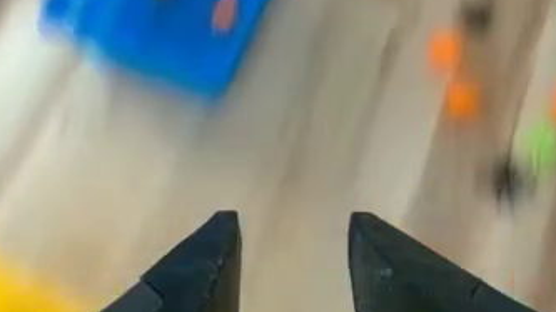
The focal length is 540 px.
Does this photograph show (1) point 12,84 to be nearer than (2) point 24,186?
No

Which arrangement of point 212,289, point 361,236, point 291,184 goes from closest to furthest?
point 212,289 < point 361,236 < point 291,184

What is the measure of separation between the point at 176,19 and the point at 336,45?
10.6cm

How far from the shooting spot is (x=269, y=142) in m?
0.32

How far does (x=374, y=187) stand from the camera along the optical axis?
1.018 feet

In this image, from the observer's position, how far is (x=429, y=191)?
30.9cm

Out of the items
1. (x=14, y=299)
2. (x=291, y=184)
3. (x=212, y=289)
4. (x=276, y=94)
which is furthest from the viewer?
(x=276, y=94)

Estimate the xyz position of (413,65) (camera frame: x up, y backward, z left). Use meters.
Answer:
(0.056, -0.338, -0.083)

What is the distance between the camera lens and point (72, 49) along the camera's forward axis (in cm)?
34.8

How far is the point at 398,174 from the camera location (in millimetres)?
313

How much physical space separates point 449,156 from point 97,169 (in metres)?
0.21

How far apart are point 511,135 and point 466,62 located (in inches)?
2.09

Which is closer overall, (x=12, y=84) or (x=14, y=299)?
(x=14, y=299)

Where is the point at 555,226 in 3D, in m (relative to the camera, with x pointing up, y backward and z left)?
(-0.038, -0.300, -0.150)

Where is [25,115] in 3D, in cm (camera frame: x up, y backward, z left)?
(2.5, -33.1, 15.9)

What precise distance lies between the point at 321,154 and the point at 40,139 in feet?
0.56

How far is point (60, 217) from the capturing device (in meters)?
0.31

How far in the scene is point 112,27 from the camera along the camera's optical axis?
0.35 meters

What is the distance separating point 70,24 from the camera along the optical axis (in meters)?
0.29

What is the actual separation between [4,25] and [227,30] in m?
0.15

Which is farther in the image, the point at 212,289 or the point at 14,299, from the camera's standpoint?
the point at 14,299

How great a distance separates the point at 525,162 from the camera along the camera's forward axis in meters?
0.31

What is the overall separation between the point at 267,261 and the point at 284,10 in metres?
0.16
